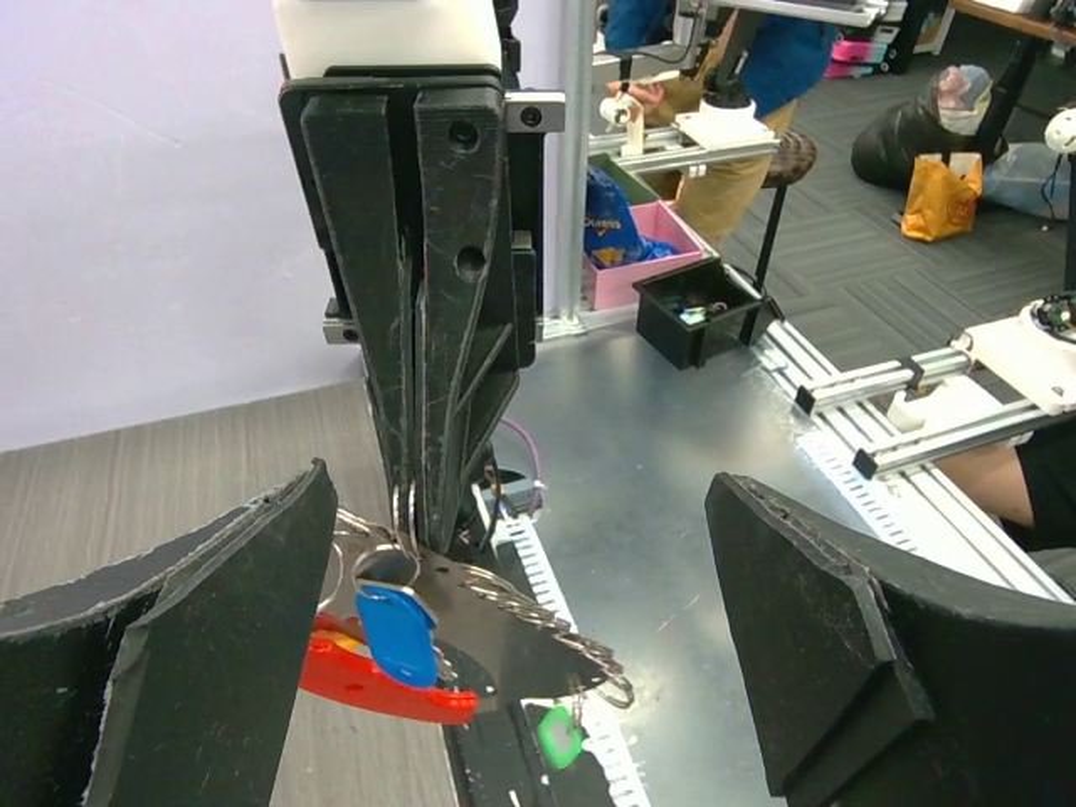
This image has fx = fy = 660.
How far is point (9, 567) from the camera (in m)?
0.653
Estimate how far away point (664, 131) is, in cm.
141.9
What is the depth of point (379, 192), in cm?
17.6
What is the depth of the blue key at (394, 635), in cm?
18.6
